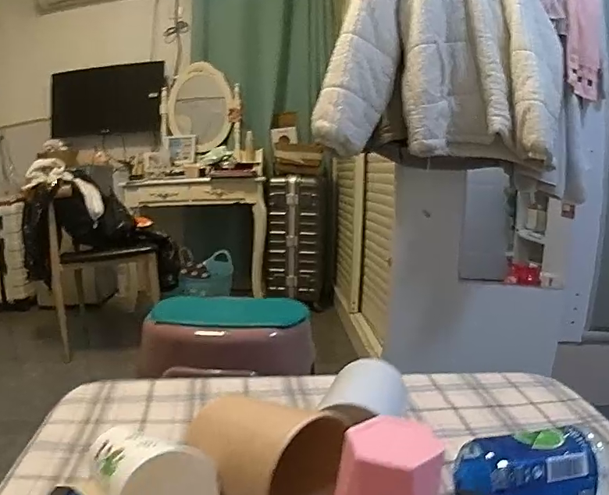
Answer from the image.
Using depth, how far is the blue bottle at pixel column 532, row 478 from the surface at column 34, row 48, in m?
Answer: 3.39 m.
Need depth of the blue bottle at pixel column 532, row 478 from the camera. Use m.
Answer: 0.26 m.
Depth of the surface at column 114, row 355 from the viewer, in m?
Answer: 1.88 m.
